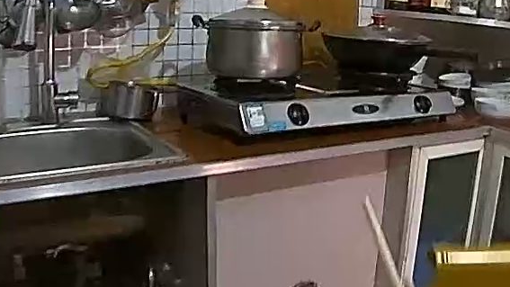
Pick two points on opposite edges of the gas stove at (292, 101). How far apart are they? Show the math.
Actual size ≈ 77.1 cm
Edges: (178, 107), (450, 93)
Size in the image = sqrt((450 - 178)^2 + (107 - 93)^2) = 272 px
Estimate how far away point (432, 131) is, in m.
1.50
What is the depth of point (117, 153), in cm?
112.7
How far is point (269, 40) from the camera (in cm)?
131.5
